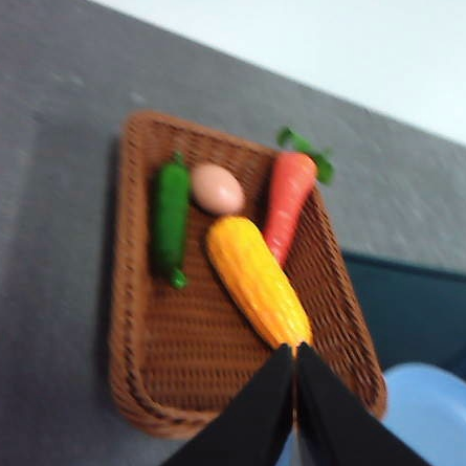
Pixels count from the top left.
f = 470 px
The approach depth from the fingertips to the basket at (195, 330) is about 21.8 centimetres.
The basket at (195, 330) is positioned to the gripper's left.
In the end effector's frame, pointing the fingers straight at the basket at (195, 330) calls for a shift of 7.9 centimetres left and 12.4 centimetres down.
